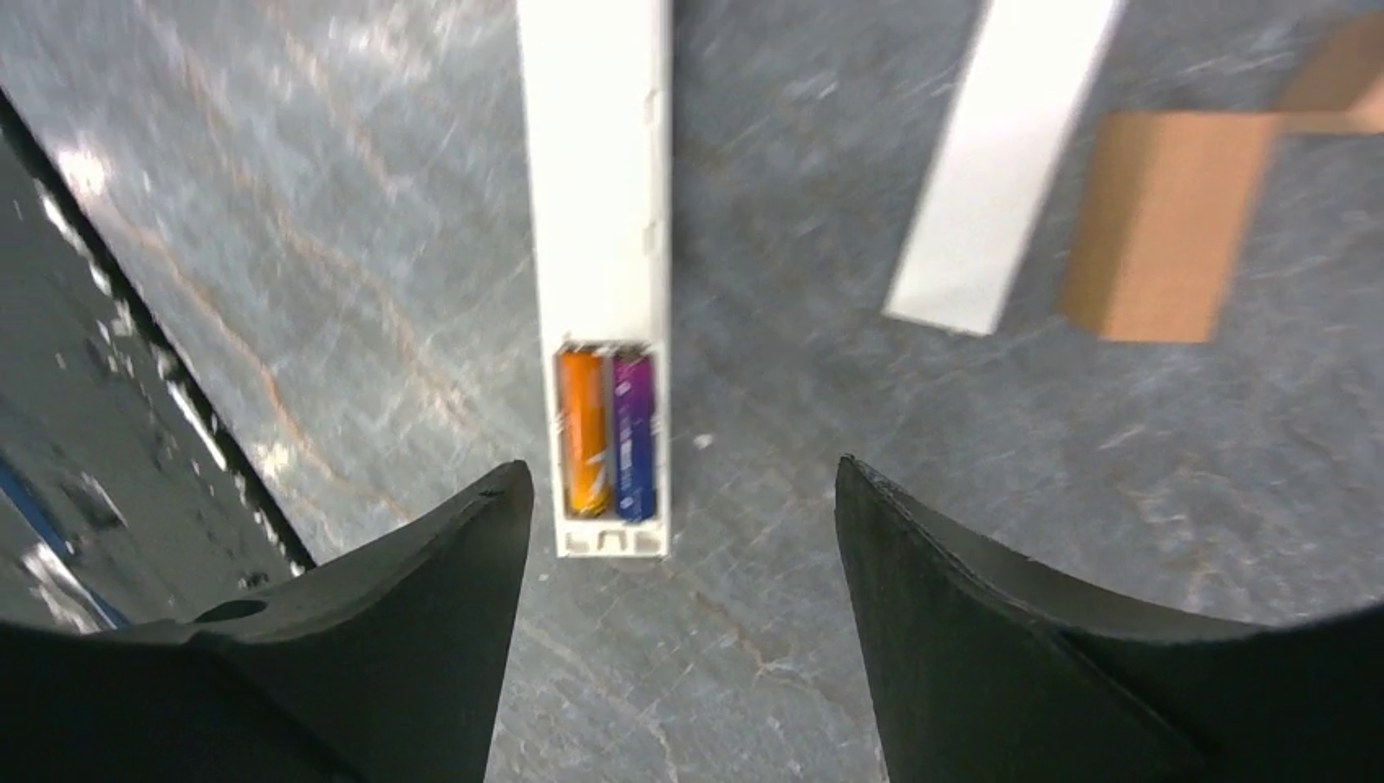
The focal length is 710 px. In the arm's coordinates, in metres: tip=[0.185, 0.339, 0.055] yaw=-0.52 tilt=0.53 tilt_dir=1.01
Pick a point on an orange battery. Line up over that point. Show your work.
Orange battery: at (578, 362)
Going straight down, the gripper lands at: (678, 397)
Offset right in the picture ≈ -0.024 m
Offset up in the picture ≈ 0.017 m
Picture right, in the arm's axes = (cos(yaw), sin(yaw)) = (cos(-0.52), sin(-0.52)) = (0.868, -0.497)
Picture up, in the arm's axes = (-sin(yaw), cos(yaw)) = (0.497, 0.868)
Move = offset right × picture right + offset up × picture up = -0.024 × (0.868, -0.497) + 0.017 × (0.497, 0.868) = (-0.012, 0.027) m
Target = tip + move = (0.185, 0.339) + (-0.012, 0.027) = (0.173, 0.366) m
Distance to move = √((-0.012)² + 0.027²) = 0.030 m
Lined up already (within 0.02 m)? 0.030 ≥ 0.02, so no
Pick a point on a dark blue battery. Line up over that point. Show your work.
Dark blue battery: at (637, 477)
Going straight down, the gripper lands at: (678, 397)
Offset right in the picture ≈ -0.011 m
Offset up in the picture ≈ -0.013 m
Picture right, in the arm's axes = (cos(yaw), sin(yaw)) = (cos(-0.52), sin(-0.52)) = (0.868, -0.497)
Picture up, in the arm's axes = (-sin(yaw), cos(yaw)) = (0.497, 0.868)
Move = offset right × picture right + offset up × picture up = -0.011 × (0.868, -0.497) + (-0.013) × (0.497, 0.868) = (-0.016, -0.006) m
Target = tip + move = (0.185, 0.339) + (-0.016, -0.006) = (0.169, 0.333) m
Distance to move = √((-0.016)² + (-0.006)²) = 0.017 m
Lined up already (within 0.02 m)? 0.017 < 0.02, so yes
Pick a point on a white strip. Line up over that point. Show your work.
White strip: at (1040, 39)
Going straight down, the gripper lands at: (678, 397)
Offset right in the picture ≈ 0.083 m
Offset up in the picture ≈ 0.088 m
Picture right, in the arm's axes = (cos(yaw), sin(yaw)) = (cos(-0.52), sin(-0.52)) = (0.868, -0.497)
Picture up, in the arm's axes = (-sin(yaw), cos(yaw)) = (0.497, 0.868)
Move = offset right × picture right + offset up × picture up = 0.083 × (0.868, -0.497) + 0.088 × (0.497, 0.868) = (0.116, 0.035) m
Target = tip + move = (0.185, 0.339) + (0.116, 0.035) = (0.301, 0.374) m
Distance to move = √(0.116² + 0.035²) = 0.121 m
Lined up already (within 0.02 m)? 0.121 ≥ 0.02, so no
